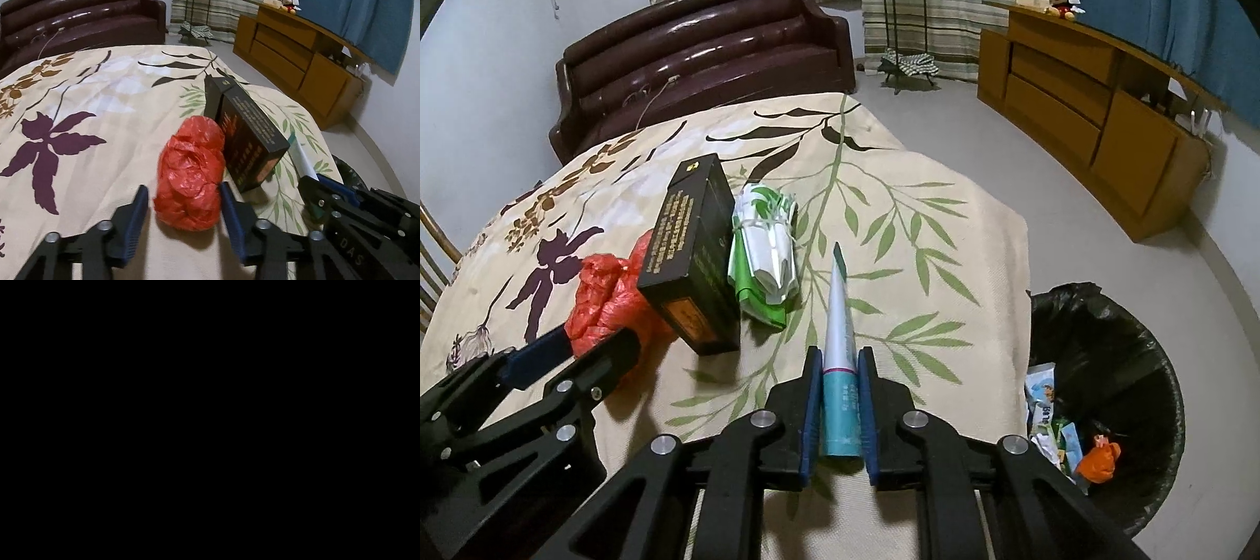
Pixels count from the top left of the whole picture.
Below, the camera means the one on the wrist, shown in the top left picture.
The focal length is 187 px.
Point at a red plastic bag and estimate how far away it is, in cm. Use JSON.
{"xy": [191, 176], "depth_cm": 10.6}
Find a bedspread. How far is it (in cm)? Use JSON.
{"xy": [65, 84], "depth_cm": 22.4}
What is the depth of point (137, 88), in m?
0.222
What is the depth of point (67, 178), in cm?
13.3
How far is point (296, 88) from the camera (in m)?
1.256
